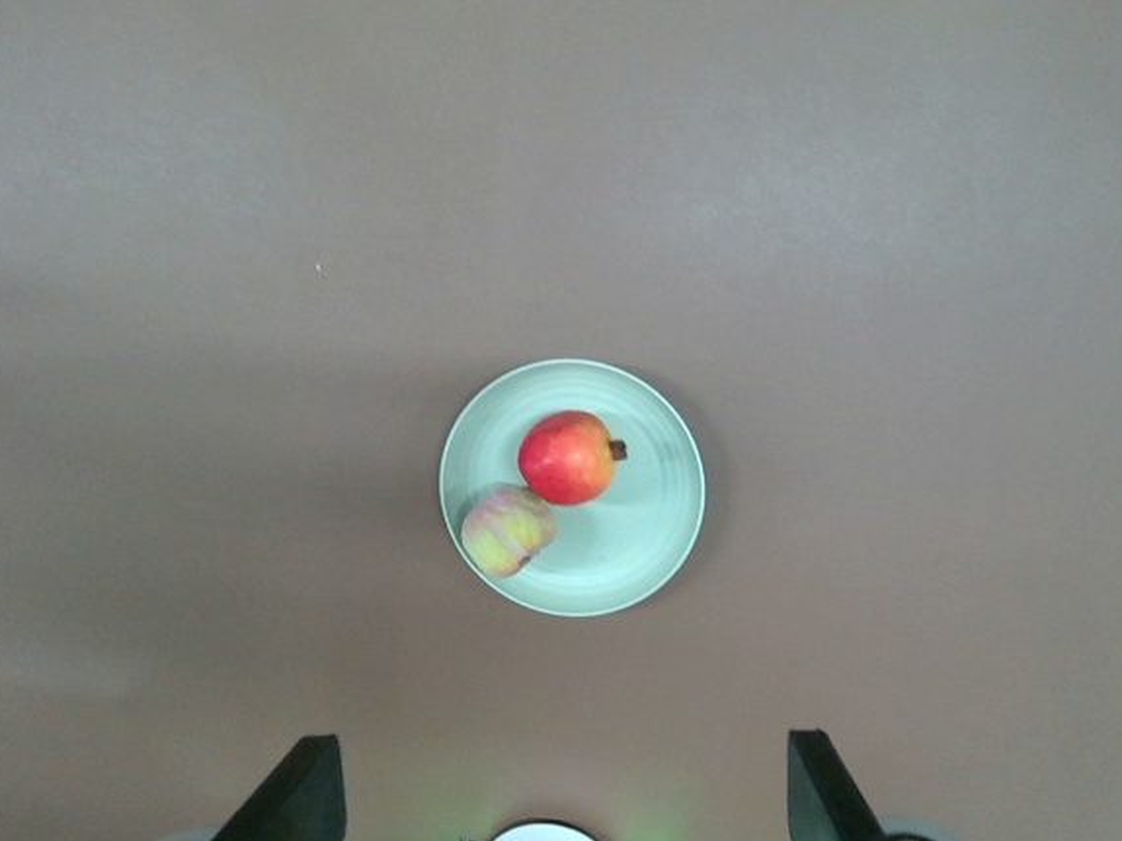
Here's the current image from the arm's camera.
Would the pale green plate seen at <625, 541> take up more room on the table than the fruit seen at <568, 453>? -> yes
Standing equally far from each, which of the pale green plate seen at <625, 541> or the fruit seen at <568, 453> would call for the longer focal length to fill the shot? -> the fruit
